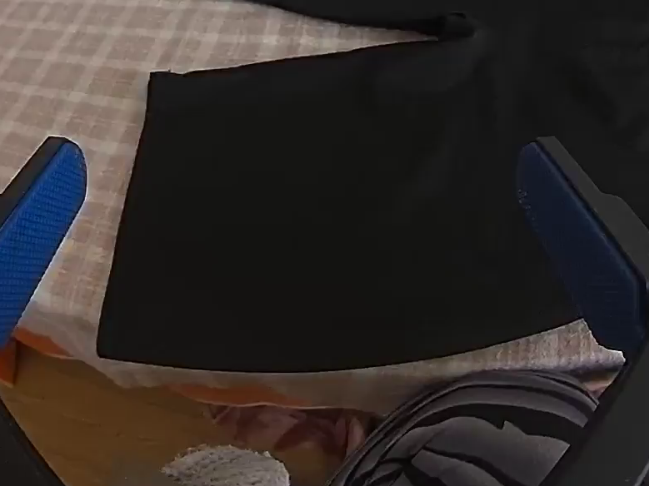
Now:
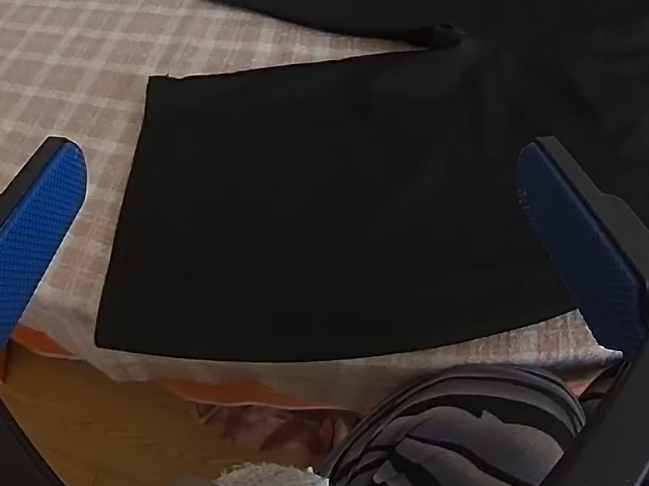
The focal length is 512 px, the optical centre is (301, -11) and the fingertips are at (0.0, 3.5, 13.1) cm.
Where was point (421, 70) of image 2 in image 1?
[431, 62]
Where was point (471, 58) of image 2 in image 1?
[483, 49]
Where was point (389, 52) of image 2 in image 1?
[399, 42]
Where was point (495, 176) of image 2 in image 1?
[509, 172]
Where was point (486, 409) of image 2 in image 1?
[508, 419]
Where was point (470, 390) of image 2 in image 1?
[489, 400]
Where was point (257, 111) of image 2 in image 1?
[262, 107]
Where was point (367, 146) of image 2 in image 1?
[377, 142]
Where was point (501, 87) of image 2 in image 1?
[514, 78]
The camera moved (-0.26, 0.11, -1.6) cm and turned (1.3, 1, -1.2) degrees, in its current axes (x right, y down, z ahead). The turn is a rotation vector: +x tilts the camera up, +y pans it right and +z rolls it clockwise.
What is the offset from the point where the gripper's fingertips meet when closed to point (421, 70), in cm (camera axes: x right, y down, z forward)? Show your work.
In image 1: (431, 62)
Lens distortion: small
With the camera's turn undone = (431, 62) rotated by (-1.3, -1, 1.2) degrees = (420, 76)
Disparity in y = 76 - 70 = 6 px, too small to triangulate
Depth ≈ 35.5 cm
Right of the camera ≈ 8.6 cm
Down from the camera ≈ 5.7 cm
Offset = (right, down, depth) - fingertips = (8.6, 5.7, 35.5) - (0.0, 3.5, 13.1) = (8.6, 2.2, 22.4) cm
If I closed now, would that point be between the fingertips? no
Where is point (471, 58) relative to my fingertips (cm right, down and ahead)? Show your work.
In image 1: (483, 49)
Lens distortion: small
With the camera's turn undone = (483, 49) rotated by (-1.3, -1, 1.2) degrees = (472, 64)
Disparity in y = 64 - 58 = 6 px, too small to triangulate
Depth ≈ 36.5 cm
Right of the camera ≈ 12.8 cm
Down from the camera ≈ 5.1 cm
Offset = (right, down, depth) - fingertips = (12.8, 5.1, 36.5) - (0.0, 3.5, 13.1) = (12.8, 1.6, 23.4) cm
If I closed now, would that point be between the fingertips? no
